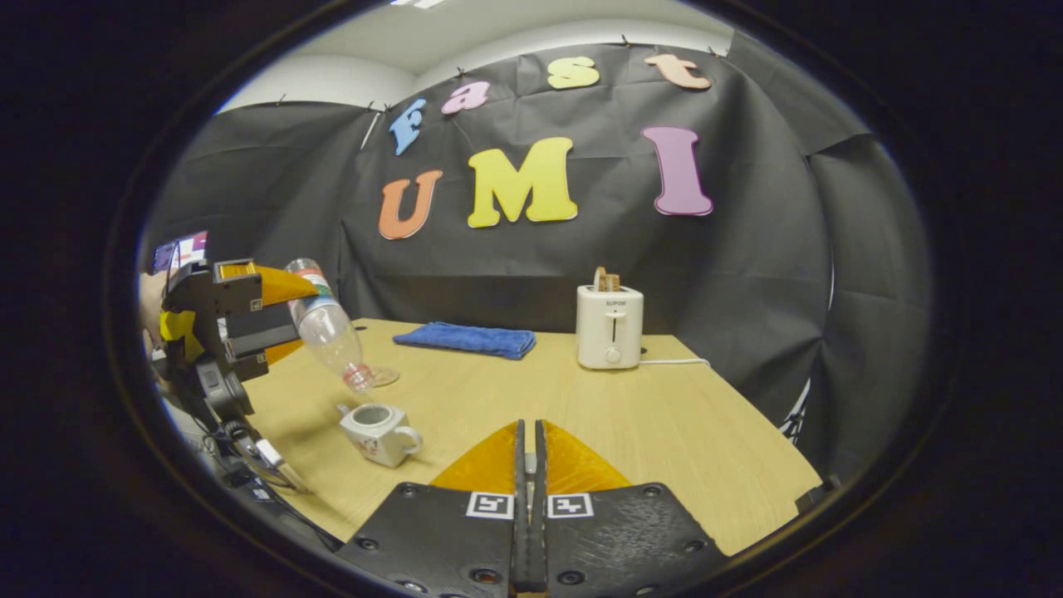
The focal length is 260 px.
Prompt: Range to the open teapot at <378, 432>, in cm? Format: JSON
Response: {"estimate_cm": 18.4}

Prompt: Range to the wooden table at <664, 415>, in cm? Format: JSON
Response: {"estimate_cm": 29.0}

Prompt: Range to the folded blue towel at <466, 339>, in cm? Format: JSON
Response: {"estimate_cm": 61.0}

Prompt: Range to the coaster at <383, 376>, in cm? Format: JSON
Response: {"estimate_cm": 41.3}

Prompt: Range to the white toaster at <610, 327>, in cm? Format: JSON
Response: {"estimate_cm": 45.2}

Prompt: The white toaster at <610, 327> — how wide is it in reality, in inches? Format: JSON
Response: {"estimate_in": 4.7}

